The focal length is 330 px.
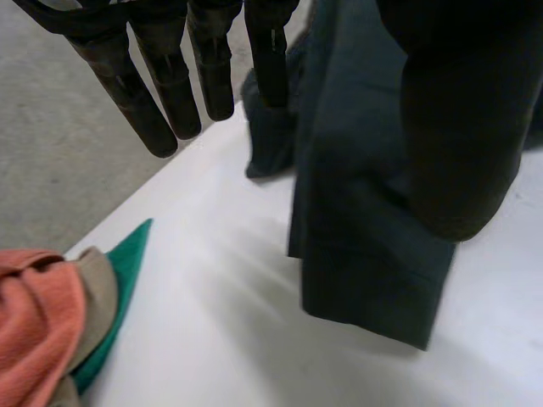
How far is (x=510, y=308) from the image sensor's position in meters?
0.17

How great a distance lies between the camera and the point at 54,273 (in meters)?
0.29

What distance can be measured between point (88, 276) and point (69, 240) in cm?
33.4

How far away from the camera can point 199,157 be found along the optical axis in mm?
582

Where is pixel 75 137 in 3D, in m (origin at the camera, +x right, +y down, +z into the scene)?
(-0.333, -0.116, 0.558)

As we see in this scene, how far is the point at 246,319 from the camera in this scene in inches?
9.85

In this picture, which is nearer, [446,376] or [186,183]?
[446,376]

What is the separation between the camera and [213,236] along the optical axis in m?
0.36

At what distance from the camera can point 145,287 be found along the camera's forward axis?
353 mm

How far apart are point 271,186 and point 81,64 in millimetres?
412

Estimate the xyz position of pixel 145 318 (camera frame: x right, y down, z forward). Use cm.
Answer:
(-11.9, 10.5, 31.1)

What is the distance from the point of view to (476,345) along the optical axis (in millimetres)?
165

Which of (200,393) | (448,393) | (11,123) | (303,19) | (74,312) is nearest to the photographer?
(448,393)

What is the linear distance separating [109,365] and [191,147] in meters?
0.45

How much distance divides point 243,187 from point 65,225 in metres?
0.38

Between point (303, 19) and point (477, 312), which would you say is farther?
point (303, 19)

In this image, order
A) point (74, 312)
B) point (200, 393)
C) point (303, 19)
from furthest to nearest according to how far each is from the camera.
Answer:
point (303, 19) > point (74, 312) > point (200, 393)

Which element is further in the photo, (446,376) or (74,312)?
(74,312)

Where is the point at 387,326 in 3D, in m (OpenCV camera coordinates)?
(0.062, 0.065, 0.178)

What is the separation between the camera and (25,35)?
1.619 ft

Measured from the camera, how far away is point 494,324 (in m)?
0.17

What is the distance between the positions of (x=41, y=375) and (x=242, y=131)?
0.43 meters

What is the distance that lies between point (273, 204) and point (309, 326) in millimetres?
151
